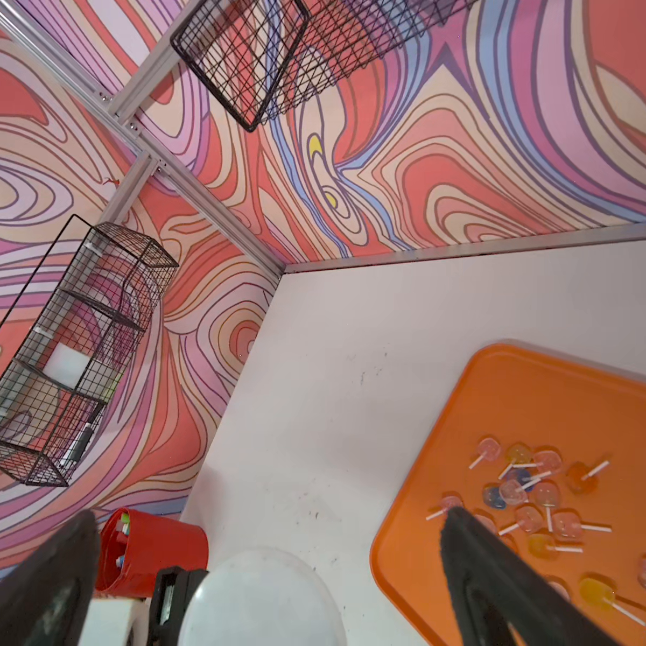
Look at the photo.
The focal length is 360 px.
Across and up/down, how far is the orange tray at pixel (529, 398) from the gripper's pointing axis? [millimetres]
Right by 287mm, down by 166mm
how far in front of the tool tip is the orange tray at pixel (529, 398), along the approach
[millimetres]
270mm
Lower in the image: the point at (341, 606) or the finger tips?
The point at (341, 606)
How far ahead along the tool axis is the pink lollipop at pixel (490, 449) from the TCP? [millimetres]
244mm
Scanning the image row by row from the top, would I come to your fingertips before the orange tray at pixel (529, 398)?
No
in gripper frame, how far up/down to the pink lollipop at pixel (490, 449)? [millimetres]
Down by 214mm
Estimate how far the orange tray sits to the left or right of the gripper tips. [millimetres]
Right by 287mm
